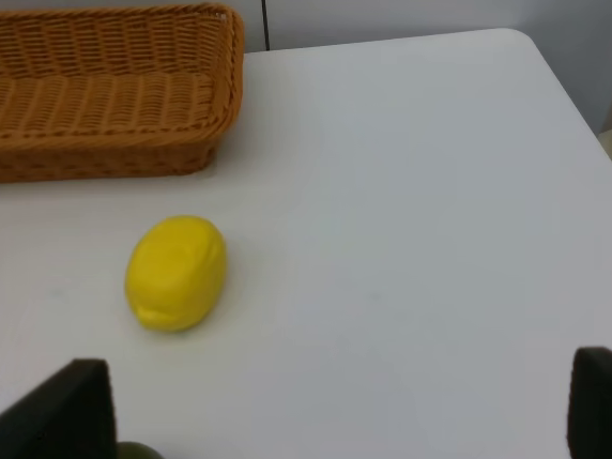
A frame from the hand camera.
Prompt: can u tell if the lemon at <176, 269> is left or right of gripper
Response: left

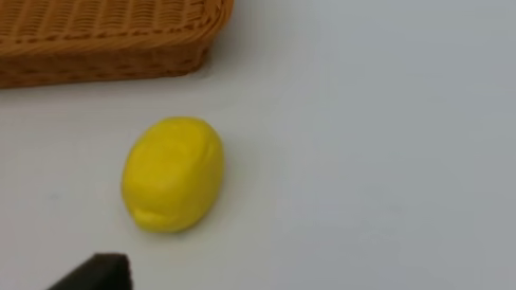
Prompt: can u tell if the lemon is left or right of gripper
Response: left

